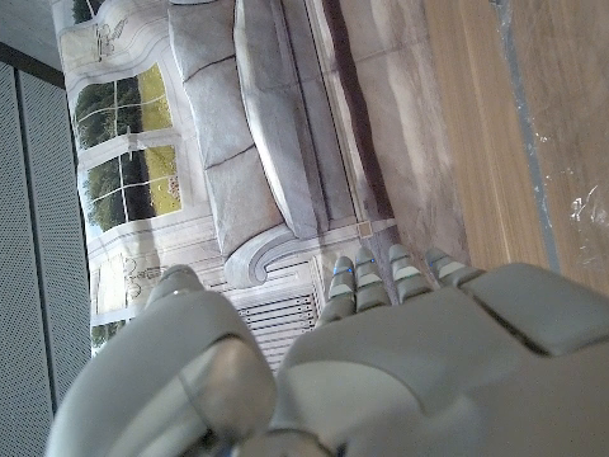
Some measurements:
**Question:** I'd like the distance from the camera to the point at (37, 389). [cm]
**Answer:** about 110.7 cm

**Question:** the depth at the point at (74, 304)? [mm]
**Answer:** about 1268 mm

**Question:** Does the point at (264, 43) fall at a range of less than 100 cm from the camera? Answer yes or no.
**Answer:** yes

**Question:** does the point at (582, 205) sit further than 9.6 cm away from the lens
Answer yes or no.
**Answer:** yes

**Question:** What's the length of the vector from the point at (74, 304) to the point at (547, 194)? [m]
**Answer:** about 1.617 m

